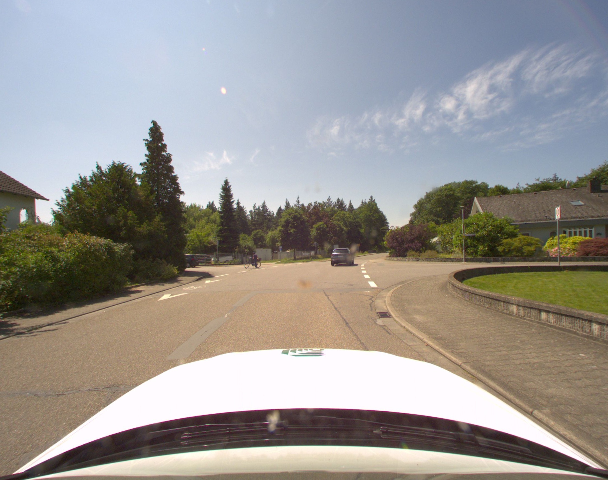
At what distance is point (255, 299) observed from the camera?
821 centimetres

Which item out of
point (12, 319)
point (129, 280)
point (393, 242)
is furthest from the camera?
point (393, 242)

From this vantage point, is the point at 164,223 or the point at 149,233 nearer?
the point at 149,233

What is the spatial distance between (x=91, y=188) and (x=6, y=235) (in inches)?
463

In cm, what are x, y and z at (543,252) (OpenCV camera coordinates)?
(2092, 113, 2330)

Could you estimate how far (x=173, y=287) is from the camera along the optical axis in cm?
1247

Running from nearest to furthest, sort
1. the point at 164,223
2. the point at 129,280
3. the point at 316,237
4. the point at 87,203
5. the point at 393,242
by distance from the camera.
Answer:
the point at 129,280, the point at 87,203, the point at 164,223, the point at 393,242, the point at 316,237

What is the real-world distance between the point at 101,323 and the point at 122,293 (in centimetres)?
537

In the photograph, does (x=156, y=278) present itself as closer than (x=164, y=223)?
Yes

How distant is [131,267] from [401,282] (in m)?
12.2

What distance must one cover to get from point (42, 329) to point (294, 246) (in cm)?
3992

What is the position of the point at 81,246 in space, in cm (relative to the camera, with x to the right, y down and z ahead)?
(-797, 22, 922)

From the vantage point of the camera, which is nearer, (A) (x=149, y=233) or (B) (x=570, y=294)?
(B) (x=570, y=294)

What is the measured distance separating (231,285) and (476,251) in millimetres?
23851

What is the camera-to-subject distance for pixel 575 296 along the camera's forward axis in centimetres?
706

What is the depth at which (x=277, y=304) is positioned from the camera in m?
7.49

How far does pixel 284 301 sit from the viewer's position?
781cm

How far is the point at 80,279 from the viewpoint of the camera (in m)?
8.84

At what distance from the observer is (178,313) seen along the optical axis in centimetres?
668

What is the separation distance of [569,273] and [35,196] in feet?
103

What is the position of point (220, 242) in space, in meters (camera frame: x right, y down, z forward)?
(-13.60, 0.41, 42.22)

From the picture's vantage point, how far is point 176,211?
2099 cm

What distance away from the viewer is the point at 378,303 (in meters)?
7.52
